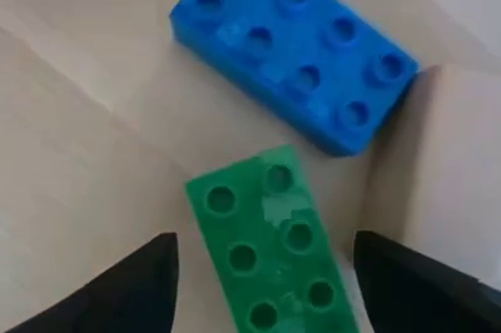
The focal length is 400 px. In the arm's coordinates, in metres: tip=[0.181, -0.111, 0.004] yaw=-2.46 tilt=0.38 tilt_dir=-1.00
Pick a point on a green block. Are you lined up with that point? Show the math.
Green block: at (277, 287)
Going straight down, the gripper lands at: (270, 249)
Gap right in the picture ≈ 0.000 m
Gap up in the picture ≈ -0.008 m
Picture right, in the arm's axes = (cos(yaw), sin(yaw)) = (cos(-2.46), sin(-2.46)) = (-0.777, -0.630)
Picture up, in the arm's axes = (-sin(yaw), cos(yaw)) = (0.630, -0.777)
Move = gap right · picture right + gap up · picture up = 0.000 · (-0.777, -0.630) + (-0.008) · (0.630, -0.777) = (-0.005, 0.006) m
Target = tip + move = (0.181, -0.111) + (-0.005, 0.006) = (0.176, -0.105) m
Length of the move = √((-0.005)² + 0.006²) = 0.008 m
Lined up (within 0.02 m)? 0.008 < 0.02, so yes
